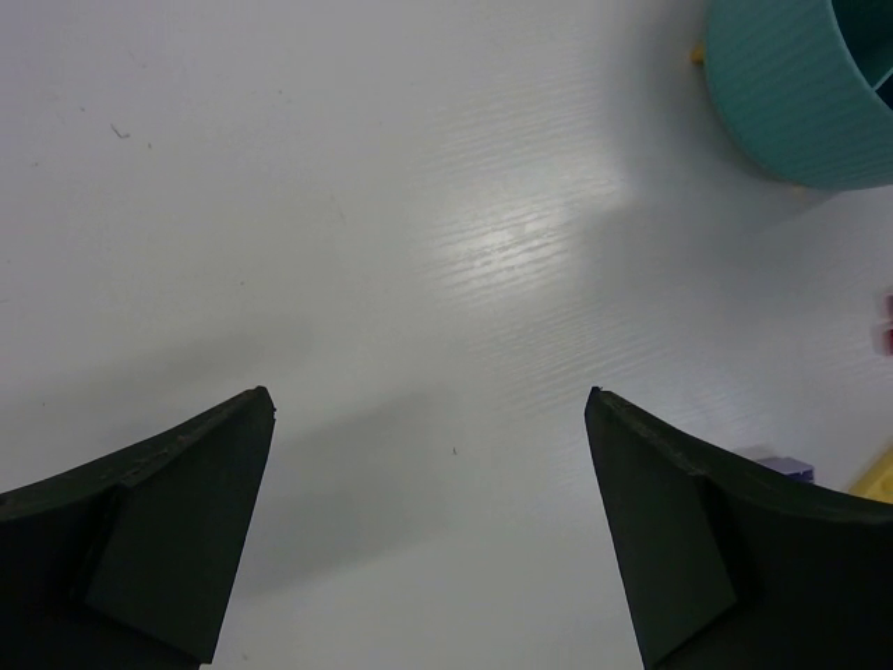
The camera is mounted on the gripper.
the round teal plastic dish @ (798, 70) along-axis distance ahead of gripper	136 millimeters.
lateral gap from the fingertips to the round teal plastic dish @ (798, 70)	Right by 146 millimeters.
